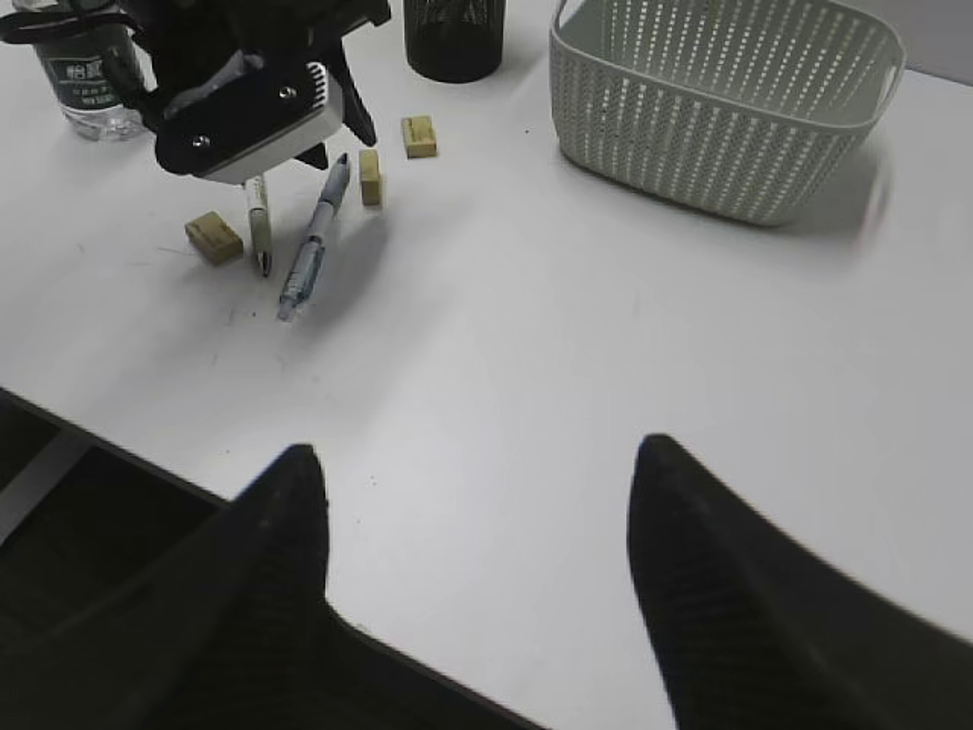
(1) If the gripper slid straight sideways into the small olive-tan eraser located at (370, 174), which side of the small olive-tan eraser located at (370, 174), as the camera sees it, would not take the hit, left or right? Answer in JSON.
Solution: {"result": "left"}
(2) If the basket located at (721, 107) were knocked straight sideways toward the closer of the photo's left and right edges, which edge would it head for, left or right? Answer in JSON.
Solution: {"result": "right"}
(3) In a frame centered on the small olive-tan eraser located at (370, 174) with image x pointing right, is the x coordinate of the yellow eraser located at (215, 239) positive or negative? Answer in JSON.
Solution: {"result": "negative"}
